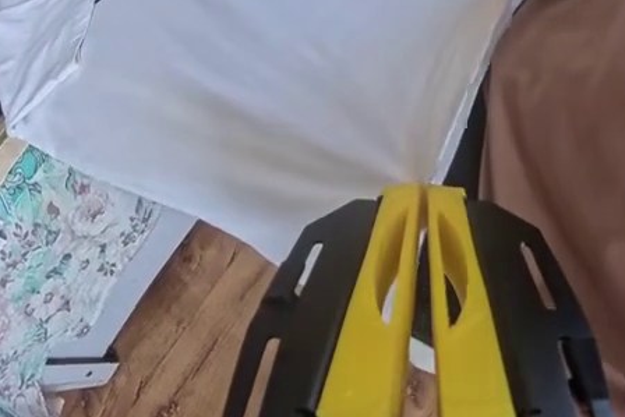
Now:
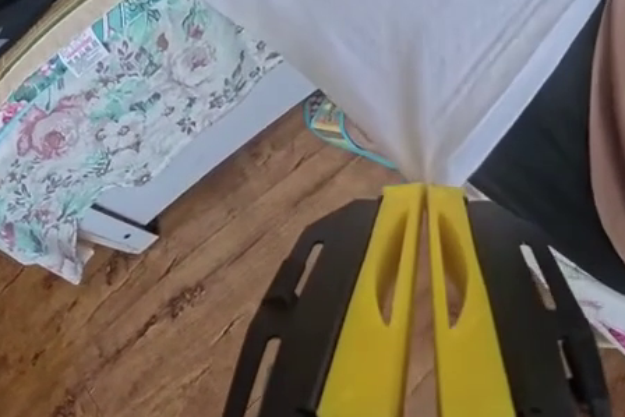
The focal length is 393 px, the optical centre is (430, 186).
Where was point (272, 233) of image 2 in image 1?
[226, 335]
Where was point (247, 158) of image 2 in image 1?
[181, 263]
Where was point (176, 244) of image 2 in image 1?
[138, 365]
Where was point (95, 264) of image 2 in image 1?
[69, 407]
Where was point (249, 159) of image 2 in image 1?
[183, 264]
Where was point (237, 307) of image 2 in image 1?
[215, 415]
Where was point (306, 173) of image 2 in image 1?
[242, 266]
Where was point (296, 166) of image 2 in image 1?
[231, 261]
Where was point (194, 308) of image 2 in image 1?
out of view
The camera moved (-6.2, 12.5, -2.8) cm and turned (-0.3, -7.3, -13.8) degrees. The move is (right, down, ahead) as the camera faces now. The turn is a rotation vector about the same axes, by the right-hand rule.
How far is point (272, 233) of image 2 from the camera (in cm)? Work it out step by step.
Same point in image 1: (226, 335)
Lens distortion: too large to triangulate
Estimated depth ≈ 93.5 cm
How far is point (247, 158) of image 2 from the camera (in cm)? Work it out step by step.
Same point in image 1: (181, 263)
Lens distortion: too large to triangulate
Estimated depth ≈ 99.2 cm
